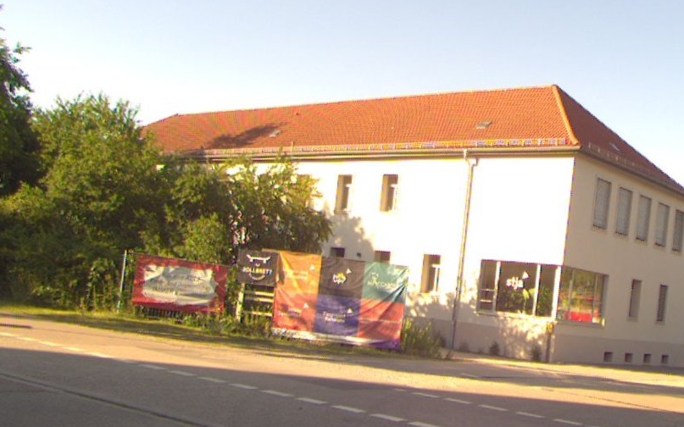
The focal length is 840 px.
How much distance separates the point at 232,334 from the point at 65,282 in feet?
17.4

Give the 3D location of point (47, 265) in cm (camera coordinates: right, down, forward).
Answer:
(-878, 162, 2715)

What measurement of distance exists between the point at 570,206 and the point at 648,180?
6165 mm

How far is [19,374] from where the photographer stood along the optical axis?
1218cm

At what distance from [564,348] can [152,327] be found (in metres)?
16.5

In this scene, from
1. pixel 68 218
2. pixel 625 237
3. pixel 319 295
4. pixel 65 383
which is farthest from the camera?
pixel 625 237

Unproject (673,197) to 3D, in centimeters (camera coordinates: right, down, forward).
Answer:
(1611, -85, 3926)

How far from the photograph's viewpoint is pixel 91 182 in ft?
95.3

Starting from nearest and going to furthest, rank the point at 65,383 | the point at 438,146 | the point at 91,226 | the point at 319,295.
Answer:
the point at 65,383
the point at 319,295
the point at 91,226
the point at 438,146

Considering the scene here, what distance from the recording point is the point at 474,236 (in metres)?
35.6

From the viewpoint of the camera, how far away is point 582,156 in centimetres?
3257

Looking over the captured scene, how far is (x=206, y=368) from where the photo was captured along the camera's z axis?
15539mm

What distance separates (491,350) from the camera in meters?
33.9

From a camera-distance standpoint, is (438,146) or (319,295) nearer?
(319,295)

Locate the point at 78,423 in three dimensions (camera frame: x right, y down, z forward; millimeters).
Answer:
(-2629, 2058, 8786)

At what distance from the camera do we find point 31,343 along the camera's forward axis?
1651 centimetres

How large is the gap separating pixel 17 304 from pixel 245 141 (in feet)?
85.2

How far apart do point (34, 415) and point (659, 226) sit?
114 ft

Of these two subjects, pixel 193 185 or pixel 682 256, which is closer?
pixel 193 185

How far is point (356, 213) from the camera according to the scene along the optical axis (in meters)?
40.9

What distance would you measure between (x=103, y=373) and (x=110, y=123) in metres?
19.8

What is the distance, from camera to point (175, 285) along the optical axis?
85.5 ft

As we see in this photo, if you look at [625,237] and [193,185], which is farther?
[625,237]
